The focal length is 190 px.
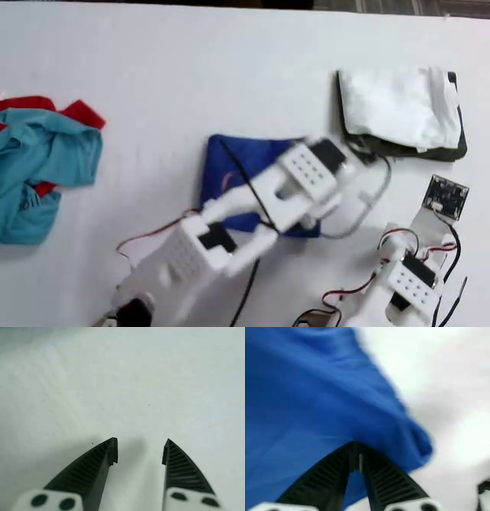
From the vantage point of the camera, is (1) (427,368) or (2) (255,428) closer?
(1) (427,368)

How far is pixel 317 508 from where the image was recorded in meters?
0.08

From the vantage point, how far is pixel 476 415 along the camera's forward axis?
0.14 metres

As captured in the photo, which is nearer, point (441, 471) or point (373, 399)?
point (373, 399)

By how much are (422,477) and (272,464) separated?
12.8 cm

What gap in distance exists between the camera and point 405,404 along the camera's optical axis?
0.437 ft

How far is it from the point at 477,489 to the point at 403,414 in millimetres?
111

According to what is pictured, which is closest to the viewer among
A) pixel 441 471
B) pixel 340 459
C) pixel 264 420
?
pixel 340 459

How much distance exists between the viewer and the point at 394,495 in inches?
3.32

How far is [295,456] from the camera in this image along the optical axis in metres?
0.15

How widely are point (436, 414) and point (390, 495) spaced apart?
75mm

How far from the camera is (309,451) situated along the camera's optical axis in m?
0.15

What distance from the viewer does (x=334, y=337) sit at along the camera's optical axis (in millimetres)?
110

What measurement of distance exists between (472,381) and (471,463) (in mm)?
74

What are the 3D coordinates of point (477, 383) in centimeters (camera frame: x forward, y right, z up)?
(12.5, 7.1, 2.3)

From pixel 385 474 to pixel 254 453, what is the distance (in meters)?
0.11

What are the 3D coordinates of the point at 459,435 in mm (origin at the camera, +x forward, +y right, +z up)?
(147, 70, -13)

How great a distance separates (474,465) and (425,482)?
4.3 centimetres

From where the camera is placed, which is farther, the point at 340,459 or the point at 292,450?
the point at 292,450

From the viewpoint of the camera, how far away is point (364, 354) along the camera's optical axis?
11.6cm

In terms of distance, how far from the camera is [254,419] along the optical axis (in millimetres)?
139

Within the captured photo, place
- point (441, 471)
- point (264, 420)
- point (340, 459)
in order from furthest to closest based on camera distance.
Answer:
point (441, 471), point (264, 420), point (340, 459)

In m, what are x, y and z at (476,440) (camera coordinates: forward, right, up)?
(0.149, 0.084, -0.017)
